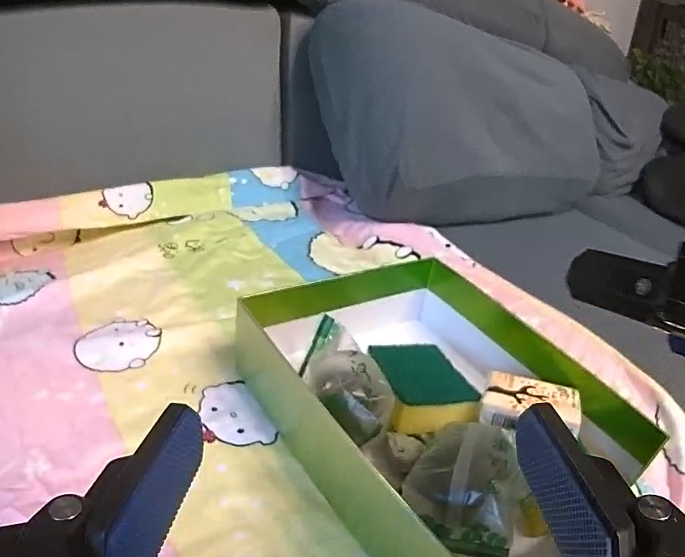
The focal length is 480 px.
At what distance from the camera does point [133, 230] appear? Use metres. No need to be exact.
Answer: About 0.60 m from the camera.
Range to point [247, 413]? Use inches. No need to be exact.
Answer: I'd estimate 14 in.
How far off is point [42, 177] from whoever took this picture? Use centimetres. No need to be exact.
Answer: The depth is 53 cm.
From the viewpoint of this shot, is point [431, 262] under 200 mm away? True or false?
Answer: false
